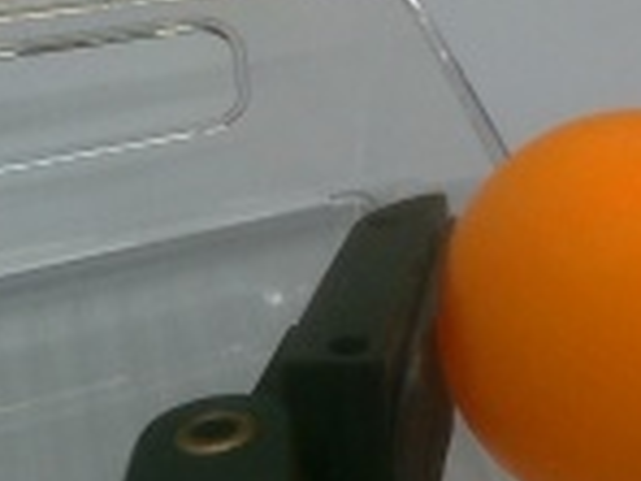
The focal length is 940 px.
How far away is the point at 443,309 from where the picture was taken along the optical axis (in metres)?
0.087

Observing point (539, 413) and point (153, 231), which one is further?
point (153, 231)

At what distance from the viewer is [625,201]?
0.226 feet

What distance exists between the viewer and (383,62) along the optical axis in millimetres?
232

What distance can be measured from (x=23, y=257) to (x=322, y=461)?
20.0 cm

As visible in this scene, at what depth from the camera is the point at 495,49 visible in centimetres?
30.9

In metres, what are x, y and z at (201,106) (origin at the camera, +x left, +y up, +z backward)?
(0.033, 0.040, -0.293)

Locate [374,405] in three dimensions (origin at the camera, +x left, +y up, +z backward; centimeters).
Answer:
(-0.4, -1.2, -7.1)

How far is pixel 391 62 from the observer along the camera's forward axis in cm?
22.5

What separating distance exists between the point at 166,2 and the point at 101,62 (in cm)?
10.4

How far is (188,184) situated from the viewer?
27.3 cm

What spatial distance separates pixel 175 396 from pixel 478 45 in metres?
0.152

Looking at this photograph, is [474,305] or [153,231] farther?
[153,231]

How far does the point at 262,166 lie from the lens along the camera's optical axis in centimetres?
26.5

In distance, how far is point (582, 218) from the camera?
0.070 meters

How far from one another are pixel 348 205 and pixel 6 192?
87 mm

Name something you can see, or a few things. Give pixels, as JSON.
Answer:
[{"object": "clear plastic bin", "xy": [15, 101]}]
